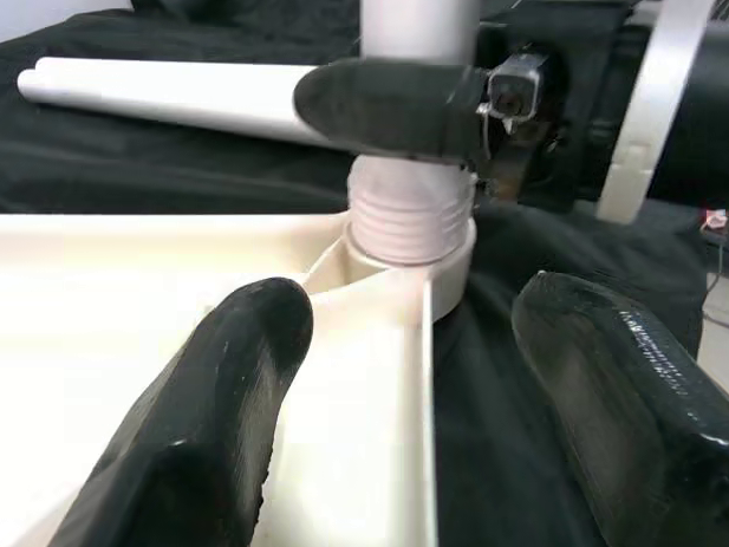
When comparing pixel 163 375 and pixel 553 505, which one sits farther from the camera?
pixel 553 505

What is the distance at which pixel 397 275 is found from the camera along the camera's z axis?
0.171 metres

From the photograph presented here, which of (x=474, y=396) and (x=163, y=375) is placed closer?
(x=163, y=375)

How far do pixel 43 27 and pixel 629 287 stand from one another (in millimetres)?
571

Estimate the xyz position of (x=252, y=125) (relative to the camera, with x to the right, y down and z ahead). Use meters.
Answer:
(-0.067, -0.089, 0.289)

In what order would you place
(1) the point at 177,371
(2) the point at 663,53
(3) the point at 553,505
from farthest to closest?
(3) the point at 553,505 > (2) the point at 663,53 > (1) the point at 177,371

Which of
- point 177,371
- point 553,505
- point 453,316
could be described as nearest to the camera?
point 177,371

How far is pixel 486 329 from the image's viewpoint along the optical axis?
0.190m

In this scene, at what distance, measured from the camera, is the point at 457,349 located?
182 millimetres

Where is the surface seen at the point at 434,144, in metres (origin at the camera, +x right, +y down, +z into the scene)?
(0.018, -0.032, 0.121)

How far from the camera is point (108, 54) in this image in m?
0.427

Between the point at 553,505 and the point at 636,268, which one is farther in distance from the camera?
the point at 636,268

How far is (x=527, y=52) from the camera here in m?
0.107

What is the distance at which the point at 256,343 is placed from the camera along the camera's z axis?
0.241 feet

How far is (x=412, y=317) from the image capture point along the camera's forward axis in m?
0.173

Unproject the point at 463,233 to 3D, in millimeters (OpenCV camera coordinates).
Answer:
(37, -15, 177)

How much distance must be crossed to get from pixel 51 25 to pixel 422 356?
1.761 ft

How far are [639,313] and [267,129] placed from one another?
0.253 metres

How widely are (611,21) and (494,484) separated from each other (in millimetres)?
127

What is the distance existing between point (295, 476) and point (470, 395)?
6.6 centimetres

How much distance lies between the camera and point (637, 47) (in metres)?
0.101

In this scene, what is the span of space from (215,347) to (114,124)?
0.310 meters

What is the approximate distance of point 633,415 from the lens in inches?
2.41
